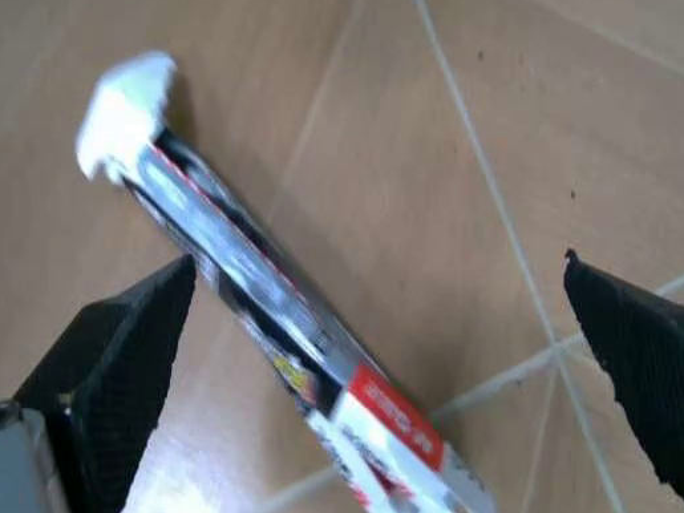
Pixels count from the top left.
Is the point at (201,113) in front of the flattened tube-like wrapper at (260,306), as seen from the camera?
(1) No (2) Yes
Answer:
(1)
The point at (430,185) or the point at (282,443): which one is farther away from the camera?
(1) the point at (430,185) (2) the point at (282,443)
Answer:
(1)
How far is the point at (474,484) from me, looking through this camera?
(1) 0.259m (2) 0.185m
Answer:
(2)
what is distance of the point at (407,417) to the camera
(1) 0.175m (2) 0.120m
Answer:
(1)
